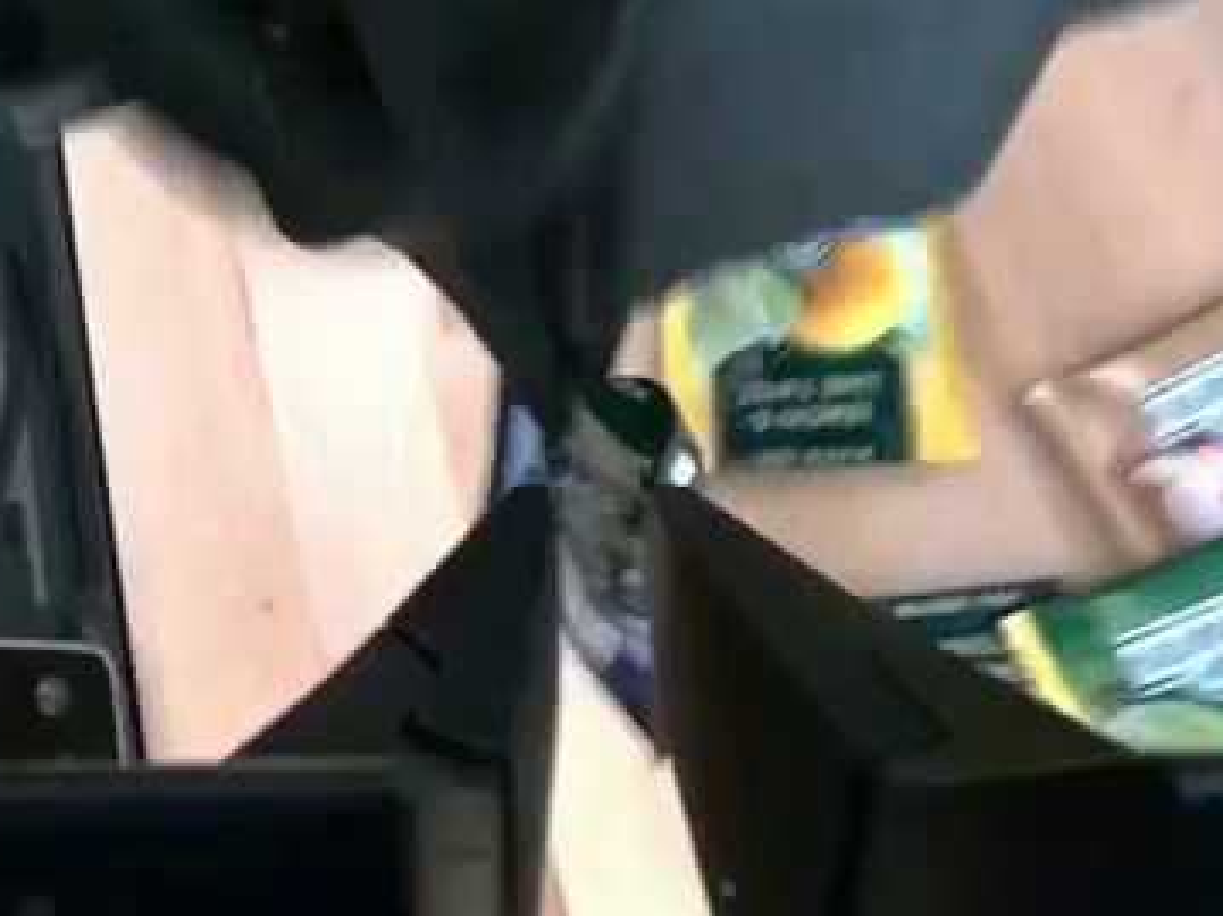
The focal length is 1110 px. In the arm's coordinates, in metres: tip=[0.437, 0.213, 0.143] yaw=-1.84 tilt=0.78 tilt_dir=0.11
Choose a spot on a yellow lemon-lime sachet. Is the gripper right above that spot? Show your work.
Yellow lemon-lime sachet: at (812, 342)
Going straight down, the gripper lands at: (798, 644)
Gap right in the picture ≈ 0.010 m
Gap up in the picture ≈ 0.066 m
Picture right, in the arm's axes = (cos(yaw), sin(yaw)) = (cos(-1.84), sin(-1.84)) = (-0.266, -0.964)
Picture up, in the arm's axes = (-sin(yaw), cos(yaw)) = (0.964, -0.266)
Move = gap right · picture right + gap up · picture up = 0.010 · (-0.266, -0.964) + 0.066 · (0.964, -0.266) = (0.061, -0.027) m
Goal = tip + move = (0.437, 0.213) + (0.061, -0.027) = (0.498, 0.186) m
Length of the move = √(0.061² + (-0.027)²) = 0.067 m
Lined up (within 0.02 m)? 0.067 ≥ 0.02, so no
